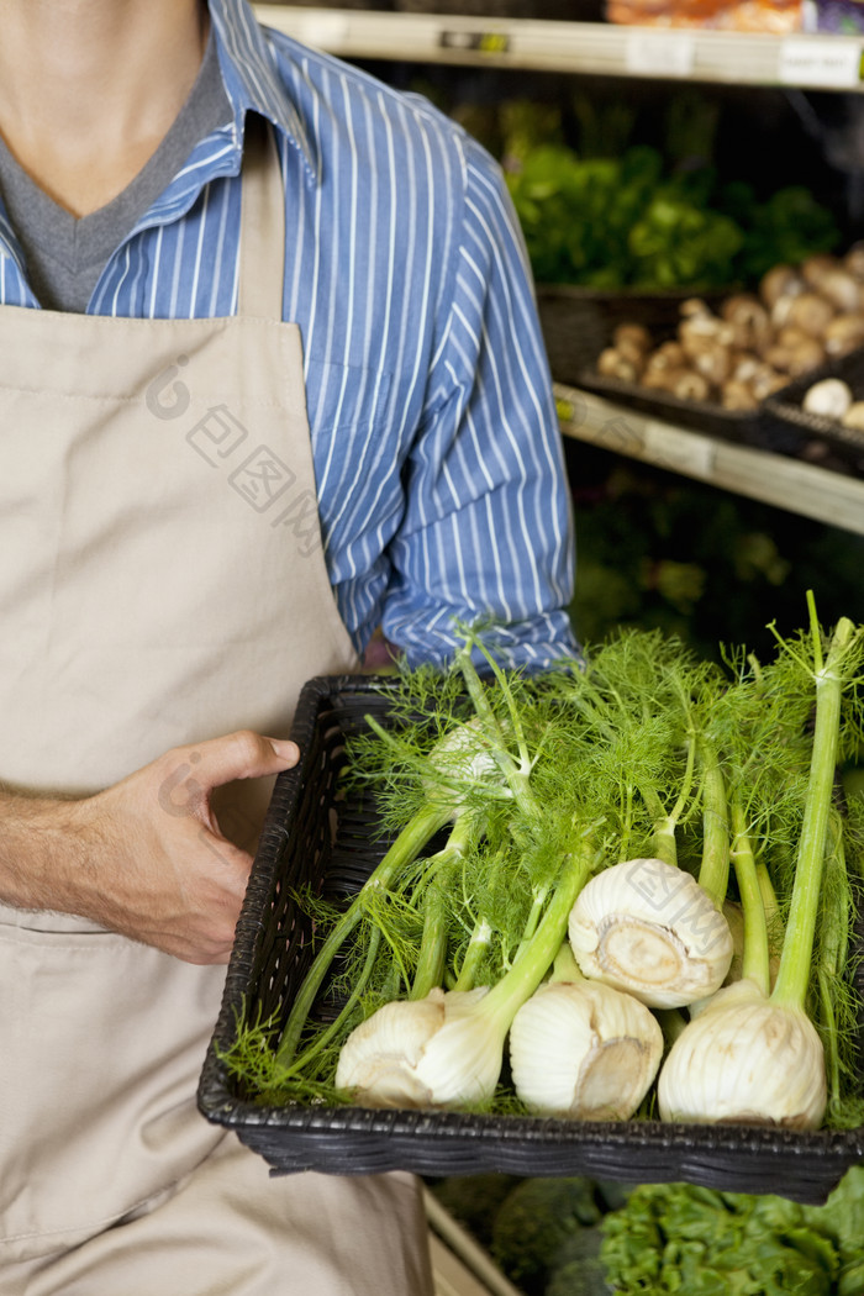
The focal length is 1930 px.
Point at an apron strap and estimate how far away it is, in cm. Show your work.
Position in the image: (261, 225)
Endpoints: (261, 119), (263, 317)
Span in the image = sqrt((263 - 261)**2 + (317 - 119)**2) = 198 px
True span ~ 12.9 cm
Depth = focal length * true span / span in the image = 1930 * 12.9 / 198 = 125.7 cm
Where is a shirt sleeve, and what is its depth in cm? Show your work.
Position in the image: (488, 464)
Endpoints: (491, 161), (499, 658)
Span in the image = sqrt((499 - 491)**2 + (658 - 161)**2) = 497 px
True span ~ 34.8 cm
Depth = focal length * true span / span in the image = 1930 * 34.8 / 497 = 135.1 cm
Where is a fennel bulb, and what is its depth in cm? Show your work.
Position in the image: (452, 1026)
Endpoints: (367, 1104), (586, 870)
Span in the image = sqrt((586 - 367)**2 + (1104 - 870)**2) = 320 px
True span ~ 16.6 cm
Depth = focal length * true span / span in the image = 1930 * 16.6 / 320 = 100.1 cm
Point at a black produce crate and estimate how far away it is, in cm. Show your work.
Position in the image: (659, 316)
Endpoints: (538, 293), (786, 451)
Span in the image = sqrt((786 - 538)**2 + (451 - 293)**2) = 294 px
True span ~ 30.3 cm
Depth = focal length * true span / span in the image = 1930 * 30.3 / 294 = 198.9 cm
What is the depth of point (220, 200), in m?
1.244
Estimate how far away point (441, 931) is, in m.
1.091
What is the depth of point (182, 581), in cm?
122.4
